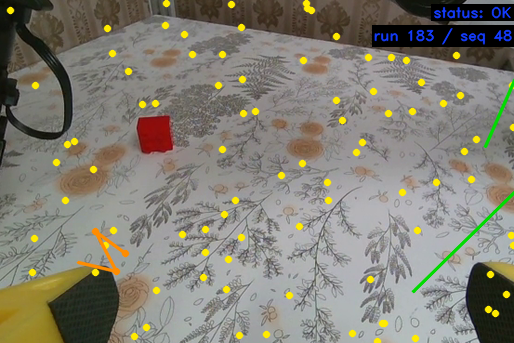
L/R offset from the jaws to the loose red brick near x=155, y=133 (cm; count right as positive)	-13.2
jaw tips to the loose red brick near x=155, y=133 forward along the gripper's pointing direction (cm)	26.5
